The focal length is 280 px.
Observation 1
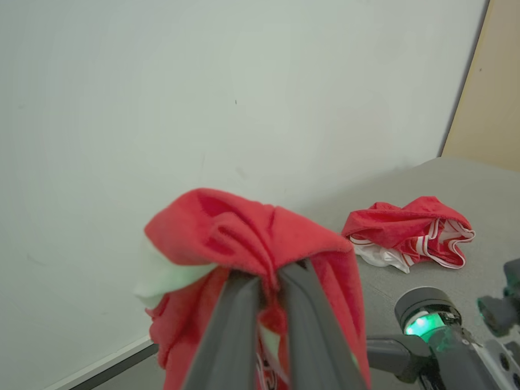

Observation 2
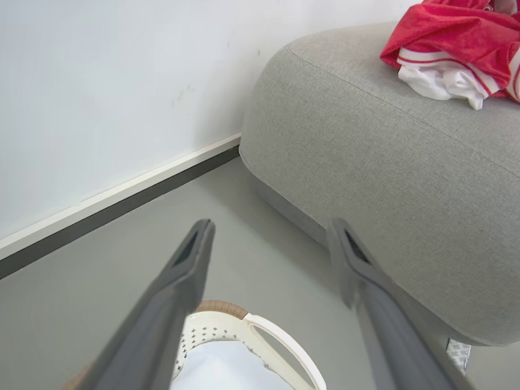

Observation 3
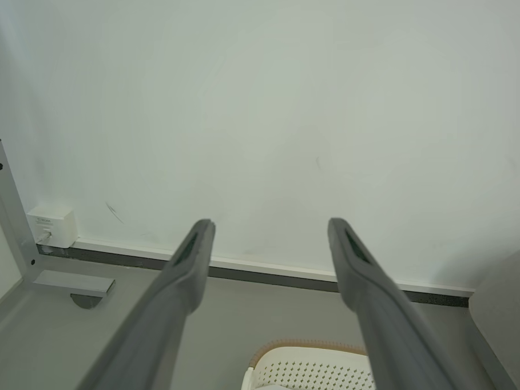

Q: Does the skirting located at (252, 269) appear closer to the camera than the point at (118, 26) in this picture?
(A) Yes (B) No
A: (B) No
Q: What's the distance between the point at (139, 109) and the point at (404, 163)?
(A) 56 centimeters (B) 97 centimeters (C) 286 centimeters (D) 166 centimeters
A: (A) 56 centimeters
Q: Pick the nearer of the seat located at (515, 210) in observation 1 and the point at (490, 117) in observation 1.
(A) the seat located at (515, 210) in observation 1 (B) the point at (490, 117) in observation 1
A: (A) the seat located at (515, 210) in observation 1
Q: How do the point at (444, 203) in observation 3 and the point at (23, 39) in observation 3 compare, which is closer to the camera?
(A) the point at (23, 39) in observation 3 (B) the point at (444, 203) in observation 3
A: (A) the point at (23, 39) in observation 3
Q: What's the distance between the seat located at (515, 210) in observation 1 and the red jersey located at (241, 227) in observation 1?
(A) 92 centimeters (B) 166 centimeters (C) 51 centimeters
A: (A) 92 centimeters
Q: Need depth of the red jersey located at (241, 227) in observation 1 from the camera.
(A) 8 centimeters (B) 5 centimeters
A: (A) 8 centimeters
